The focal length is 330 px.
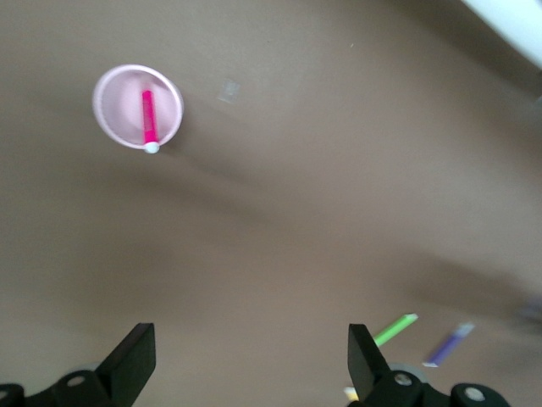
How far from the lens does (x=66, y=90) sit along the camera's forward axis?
1.406 ft

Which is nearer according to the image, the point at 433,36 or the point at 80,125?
the point at 80,125

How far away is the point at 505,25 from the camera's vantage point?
0.514 metres

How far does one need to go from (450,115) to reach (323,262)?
33.3cm

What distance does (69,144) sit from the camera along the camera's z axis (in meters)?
0.452

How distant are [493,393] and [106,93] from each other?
0.467m

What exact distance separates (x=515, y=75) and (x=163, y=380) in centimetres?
83.3

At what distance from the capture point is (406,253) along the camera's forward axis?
24.96 inches

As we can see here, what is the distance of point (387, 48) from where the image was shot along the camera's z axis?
0.492m

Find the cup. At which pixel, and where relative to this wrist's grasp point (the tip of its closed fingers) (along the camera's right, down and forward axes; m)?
(119,94), offset (-0.196, -0.213, 0.273)

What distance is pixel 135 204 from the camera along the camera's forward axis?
0.499m

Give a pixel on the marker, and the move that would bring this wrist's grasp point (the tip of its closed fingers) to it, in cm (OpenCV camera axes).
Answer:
(150, 119), offset (-13.7, -16.7, 22.5)

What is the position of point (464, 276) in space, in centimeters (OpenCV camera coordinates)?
(40.2, 14.7, 68.7)

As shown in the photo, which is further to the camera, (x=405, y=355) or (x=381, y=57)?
(x=405, y=355)

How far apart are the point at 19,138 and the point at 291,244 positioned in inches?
16.89

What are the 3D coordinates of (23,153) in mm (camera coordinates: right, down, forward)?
(-342, -73, 444)

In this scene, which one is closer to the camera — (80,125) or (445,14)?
(80,125)

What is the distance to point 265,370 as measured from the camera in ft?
2.189

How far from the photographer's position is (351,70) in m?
0.492
